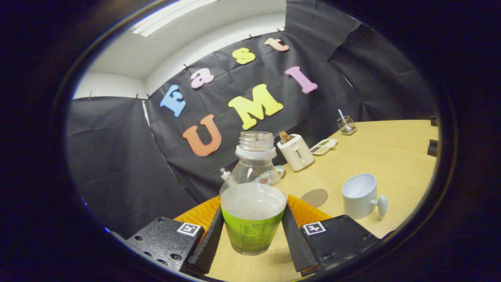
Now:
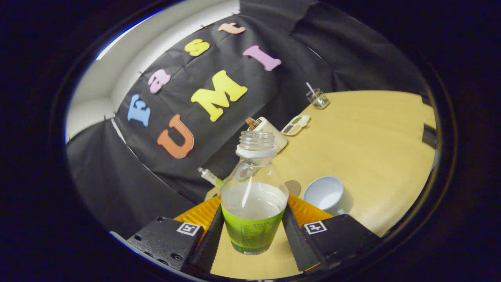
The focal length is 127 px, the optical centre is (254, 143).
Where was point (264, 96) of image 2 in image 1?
[296, 116]
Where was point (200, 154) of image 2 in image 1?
[222, 157]
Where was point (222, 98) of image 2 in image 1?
[258, 110]
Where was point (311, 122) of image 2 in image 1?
[338, 145]
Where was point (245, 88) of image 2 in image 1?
[281, 105]
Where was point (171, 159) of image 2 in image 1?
[191, 154]
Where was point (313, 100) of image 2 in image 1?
[342, 126]
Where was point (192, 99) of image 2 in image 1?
[230, 104]
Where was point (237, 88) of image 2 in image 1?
[274, 103]
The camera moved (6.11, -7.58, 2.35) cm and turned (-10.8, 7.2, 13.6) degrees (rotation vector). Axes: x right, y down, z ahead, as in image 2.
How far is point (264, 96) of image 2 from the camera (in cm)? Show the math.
Match in image 1: (296, 116)
Lens distortion: too large to triangulate
Depth: about 79.0 cm
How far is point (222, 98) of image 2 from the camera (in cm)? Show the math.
Match in image 1: (258, 110)
Lens distortion: too large to triangulate
Depth: about 78.6 cm
